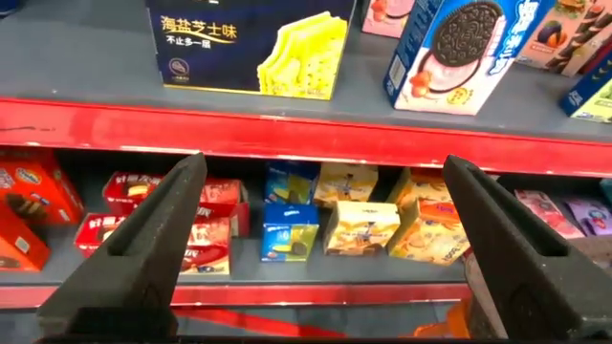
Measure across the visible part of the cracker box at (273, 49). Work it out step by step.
Physical size ≈ 14.5 cm
Edges: (157, 49), (342, 49)
Apparent size = 342 − 157 = 185 px
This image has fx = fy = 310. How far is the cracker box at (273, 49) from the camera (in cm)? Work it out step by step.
Distance = focal length × physical size / apparent size = 310 × 14.5 / 185 = 24.3 cm
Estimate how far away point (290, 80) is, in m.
0.27
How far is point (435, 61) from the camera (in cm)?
26.4
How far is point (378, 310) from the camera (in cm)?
91.3
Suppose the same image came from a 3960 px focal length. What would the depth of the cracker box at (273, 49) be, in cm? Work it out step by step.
Distance = focal length × physical size / apparent size = 3960 × 14.5 / 185 = 310.4 cm
